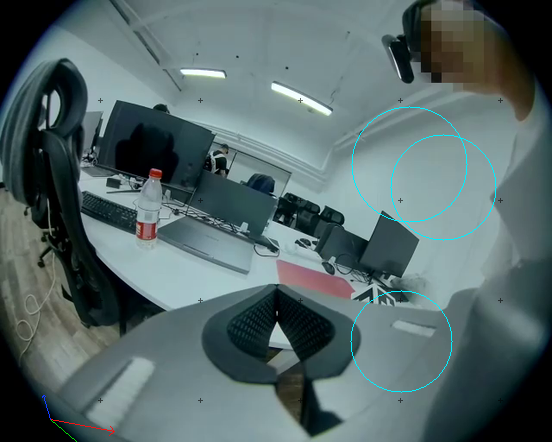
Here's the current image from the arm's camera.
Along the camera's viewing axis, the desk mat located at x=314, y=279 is 0.6m out.
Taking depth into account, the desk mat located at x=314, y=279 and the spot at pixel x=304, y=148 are 3.5m apart.
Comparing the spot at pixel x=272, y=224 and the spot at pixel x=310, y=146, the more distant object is the spot at pixel x=310, y=146.
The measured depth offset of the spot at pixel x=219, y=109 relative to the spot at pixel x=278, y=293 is 2.7m.
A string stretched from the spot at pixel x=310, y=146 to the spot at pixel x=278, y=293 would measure 3.8m.
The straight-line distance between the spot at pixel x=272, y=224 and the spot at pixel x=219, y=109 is 3.8m.
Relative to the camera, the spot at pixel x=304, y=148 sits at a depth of 3.1m.
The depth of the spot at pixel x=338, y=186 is 2.9m.
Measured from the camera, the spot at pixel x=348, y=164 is 2.8m away.
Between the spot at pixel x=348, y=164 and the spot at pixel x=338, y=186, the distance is 0.6m.
